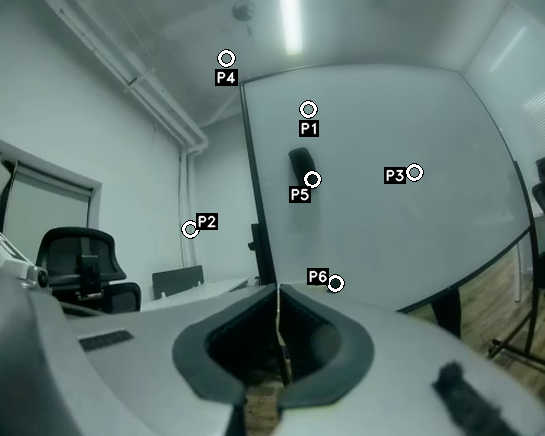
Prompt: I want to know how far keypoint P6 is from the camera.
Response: 11.3 inches

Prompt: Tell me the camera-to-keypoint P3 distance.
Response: 14.8 inches

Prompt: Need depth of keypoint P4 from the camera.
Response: 67.0 inches

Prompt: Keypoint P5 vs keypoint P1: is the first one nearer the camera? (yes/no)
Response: Yes

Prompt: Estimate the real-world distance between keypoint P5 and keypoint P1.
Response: 10.5 inches

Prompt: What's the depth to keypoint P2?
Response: 90.6 inches

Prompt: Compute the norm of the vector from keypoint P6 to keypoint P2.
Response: 94.9 inches

